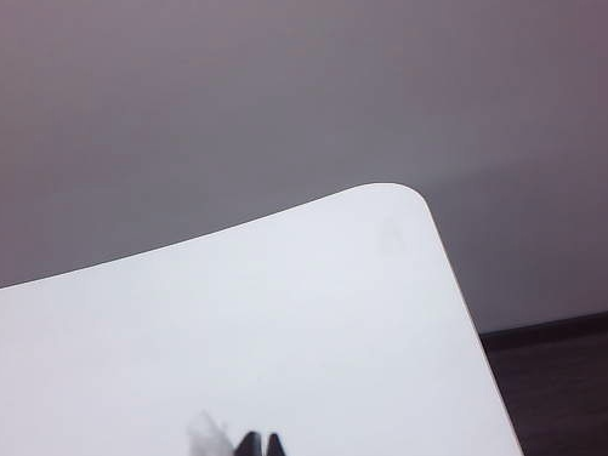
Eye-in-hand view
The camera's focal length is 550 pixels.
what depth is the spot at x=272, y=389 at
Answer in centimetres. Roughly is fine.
From where the picture was taken, the spot at x=272, y=389 is about 36 cm away.
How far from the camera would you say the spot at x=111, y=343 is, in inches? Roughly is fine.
From where the picture was taken, the spot at x=111, y=343 is about 17 in away.
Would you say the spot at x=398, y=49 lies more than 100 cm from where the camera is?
No
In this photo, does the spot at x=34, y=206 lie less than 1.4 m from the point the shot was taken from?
Yes
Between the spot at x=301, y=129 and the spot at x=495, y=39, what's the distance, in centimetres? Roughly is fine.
Measured point to point, the spot at x=301, y=129 and the spot at x=495, y=39 are 29 cm apart.
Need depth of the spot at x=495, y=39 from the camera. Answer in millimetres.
In this image, the depth of the spot at x=495, y=39 is roughly 739 mm.
